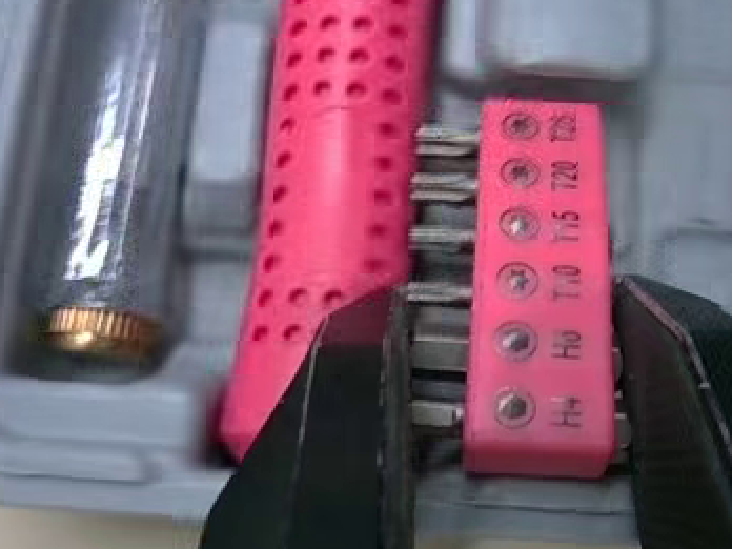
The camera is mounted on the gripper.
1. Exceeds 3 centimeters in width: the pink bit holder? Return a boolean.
false
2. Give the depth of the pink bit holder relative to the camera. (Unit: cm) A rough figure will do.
10 centimeters, roughly.
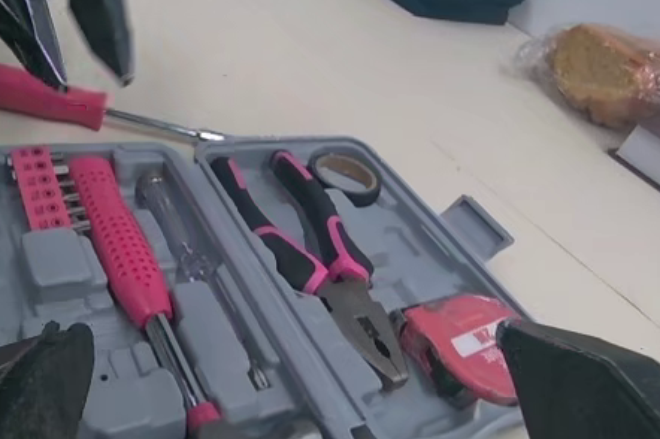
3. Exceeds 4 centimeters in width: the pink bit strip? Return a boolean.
false
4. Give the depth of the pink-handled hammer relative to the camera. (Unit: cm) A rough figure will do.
24 centimeters, roughly.
